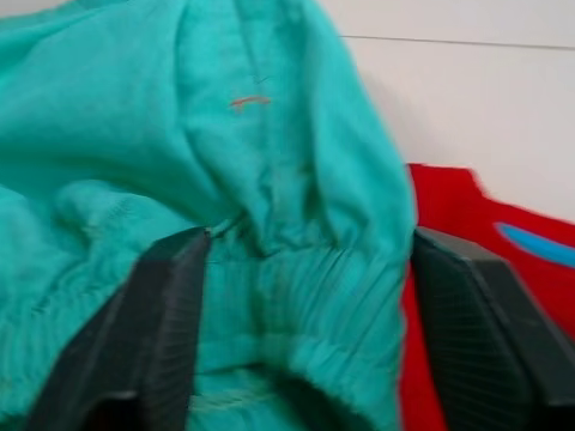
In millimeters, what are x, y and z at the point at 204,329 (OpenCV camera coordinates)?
(-18, 24, 101)

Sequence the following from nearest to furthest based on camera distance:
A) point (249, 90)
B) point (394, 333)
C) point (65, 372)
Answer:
point (65, 372) → point (394, 333) → point (249, 90)

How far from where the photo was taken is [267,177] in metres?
0.112

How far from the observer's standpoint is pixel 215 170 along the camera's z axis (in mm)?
115

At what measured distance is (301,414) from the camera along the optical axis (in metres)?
0.090

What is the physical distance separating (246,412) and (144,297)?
35 millimetres

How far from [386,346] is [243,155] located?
0.056 metres

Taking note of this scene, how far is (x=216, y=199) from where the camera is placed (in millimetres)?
117

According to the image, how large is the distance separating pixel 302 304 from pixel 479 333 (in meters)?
0.035

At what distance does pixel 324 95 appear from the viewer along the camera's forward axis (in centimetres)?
11.2

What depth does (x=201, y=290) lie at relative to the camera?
8.1 centimetres

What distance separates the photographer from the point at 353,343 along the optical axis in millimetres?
87

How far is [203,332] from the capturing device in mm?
101

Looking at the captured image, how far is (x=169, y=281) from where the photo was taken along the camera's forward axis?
7.3 centimetres

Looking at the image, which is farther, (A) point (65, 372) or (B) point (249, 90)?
(B) point (249, 90)

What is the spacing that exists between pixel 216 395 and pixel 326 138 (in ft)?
0.194

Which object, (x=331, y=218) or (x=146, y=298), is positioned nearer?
(x=146, y=298)

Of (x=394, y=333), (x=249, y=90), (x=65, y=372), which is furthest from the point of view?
(x=249, y=90)

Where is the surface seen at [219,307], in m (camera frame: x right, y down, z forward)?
(-0.015, 0.020, 0.103)

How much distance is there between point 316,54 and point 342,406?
0.085 m

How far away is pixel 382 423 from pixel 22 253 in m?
0.090

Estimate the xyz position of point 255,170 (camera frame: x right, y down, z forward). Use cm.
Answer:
(-0.8, -1.1, 11.4)
